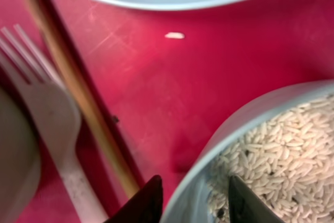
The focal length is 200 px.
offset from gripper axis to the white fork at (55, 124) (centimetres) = 7.0 to the left, then 2.3 up
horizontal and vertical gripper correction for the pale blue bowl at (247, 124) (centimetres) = 2.1 to the right, then 3.2 up
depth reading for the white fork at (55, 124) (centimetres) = 10.1
